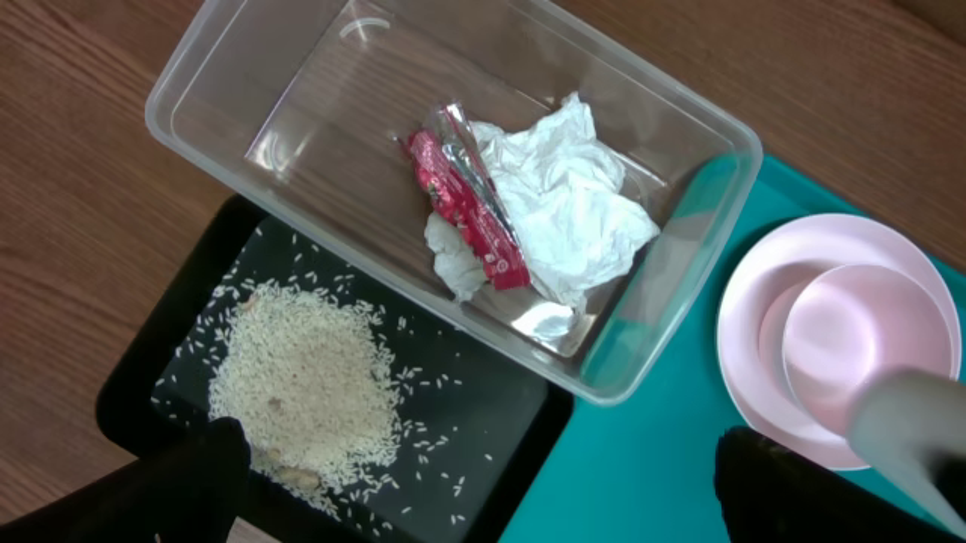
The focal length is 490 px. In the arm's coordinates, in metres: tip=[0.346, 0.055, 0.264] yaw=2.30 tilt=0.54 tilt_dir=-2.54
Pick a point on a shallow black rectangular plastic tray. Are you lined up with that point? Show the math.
Shallow black rectangular plastic tray: pixel (507, 409)
Where the gripper would land: (456, 347)
Error right in the picture ≈ 0.039 m
Error up in the picture ≈ -0.045 m
Picture right, in the arm's axes = (cos(yaw), sin(yaw)) = (cos(2.30), sin(2.30)) = (-0.666, 0.746)
Picture up, in the arm's axes = (-sin(yaw), cos(yaw)) = (-0.746, -0.666)
Move = error right × picture right + error up × picture up = 0.039 × (-0.666, 0.746) + (-0.045) × (-0.746, -0.666) = (0.008, 0.059) m
Target = tip + move = (0.346, 0.055) + (0.008, 0.059) = (0.354, 0.114) m
Distance to move = √(0.008² + 0.059²) = 0.060 m
Lined up (within 0.02 m)? 0.060 ≥ 0.02, so no
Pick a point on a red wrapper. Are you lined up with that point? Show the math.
Red wrapper: pixel (455, 180)
Where the gripper would land: (456, 347)
Error right in the picture ≈ -0.003 m
Error up in the picture ≈ 0.112 m
Picture right, in the arm's axes = (cos(yaw), sin(yaw)) = (cos(2.30), sin(2.30)) = (-0.666, 0.746)
Picture up, in the arm's axes = (-sin(yaw), cos(yaw)) = (-0.746, -0.666)
Move = error right × picture right + error up × picture up = -0.003 × (-0.666, 0.746) + 0.112 × (-0.746, -0.666) = (-0.082, -0.077) m
Target = tip + move = (0.346, 0.055) + (-0.082, -0.077) = (0.264, -0.022) m
Distance to move = √((-0.082)² + (-0.077)²) = 0.112 m
Lined up (within 0.02 m)? 0.112 ≥ 0.02, so no
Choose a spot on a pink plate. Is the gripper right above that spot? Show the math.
Pink plate: pixel (823, 242)
Where the gripper would land: (456, 347)
Error right in the picture ≈ 0.279 m
Error up in the picture ≈ 0.082 m
Picture right, in the arm's axes = (cos(yaw), sin(yaw)) = (cos(2.30), sin(2.30)) = (-0.666, 0.746)
Picture up, in the arm's axes = (-sin(yaw), cos(yaw)) = (-0.746, -0.666)
Move = error right × picture right + error up × picture up = 0.279 × (-0.666, 0.746) + 0.082 × (-0.746, -0.666) = (-0.247, 0.154) m
Target = tip + move = (0.346, 0.055) + (-0.247, 0.154) = (0.099, 0.209) m
Distance to move = √((-0.247)² + 0.154²) = 0.291 m
Lined up (within 0.02 m)? 0.291 ≥ 0.02, so no
